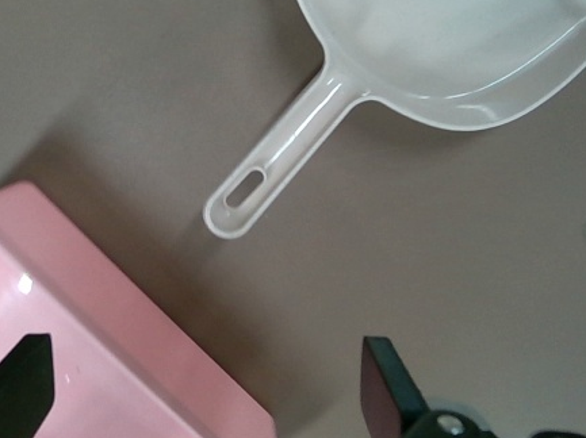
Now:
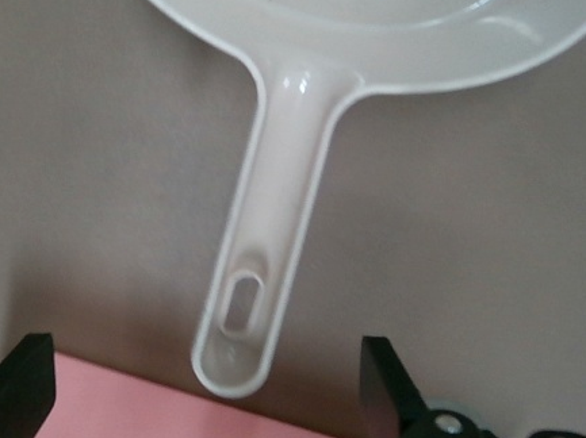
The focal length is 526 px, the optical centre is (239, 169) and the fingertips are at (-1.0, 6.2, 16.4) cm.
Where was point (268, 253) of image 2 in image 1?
[274, 168]
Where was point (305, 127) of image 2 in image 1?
[332, 105]
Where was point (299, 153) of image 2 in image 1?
[320, 119]
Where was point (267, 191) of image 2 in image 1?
[292, 131]
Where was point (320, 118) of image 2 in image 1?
[344, 103]
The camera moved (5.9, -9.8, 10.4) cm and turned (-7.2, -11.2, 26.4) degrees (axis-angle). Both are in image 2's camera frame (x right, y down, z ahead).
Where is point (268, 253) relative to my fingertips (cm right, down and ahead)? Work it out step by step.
Match in image 1: (274, 168)
Lens distortion: small
Corrected for the turn = (274, 168) rotated by (7.2, 11.2, -26.4) degrees = (358, 62)
Shift in y = 62 − 253 = -191 px
Pixels from centre = 62 − 169 = -107 px
Depth = (focal length × move down − pixels from centre × move ahead) / shift = (526 × (-9.8) − (-107) × 10.4) / (-191) = (-5154.8 − (-1112.8)) / (-191) = -4042 / (-191) = 21.2 cm
Right of the camera = (x − centre x) × depth / focal length = (268 − 239) × 21.2 / 526 = 1.2 cm
Down from the camera = (y − centre y) × depth / focal length = (253 − 169) × 21.2 / 526 = 3.4 cm
Offset = (right, down, depth) − fingertips = (1.2, 3.4, 21.2) − (-1.0, 6.2, 16.4) = (2.2, -2.8, 4.8) cm
Would the fingertips close on that exact spot? no
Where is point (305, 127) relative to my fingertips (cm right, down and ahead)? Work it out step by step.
Match in image 1: (332, 105)
Lens distortion: small
Corrected for the turn = (332, 105) rotated by (7.2, 11.2, -26.4) degrees = (386, -29)
Shift in y = -29 − 127 = -156 px
Pixels from centre = -29 − 169 = -198 px
Depth = (focal length × move down − pixels from centre × move ahead) / shift = (526 × (-9.8) − (-198) × 10.4) / (-156) = (-5154.8 − (-2059.2)) / (-156) = -3095.6 / (-156) = 19.8 cm
Right of the camera = (x − centre x) × depth / focal length = (305 − 239) × 19.8 / 526 = 2.5 cm
Down from the camera = (y − centre y) × depth / focal length = (127 − 169) × 19.8 / 526 = -1.6 cm
Offset = (right, down, depth) − fingertips = (2.5, -1.6, 19.8) − (-1.0, 6.2, 16.4) = (3.5, -7.8, 3.4) cm
Would the fingertips close on that exact spot? no
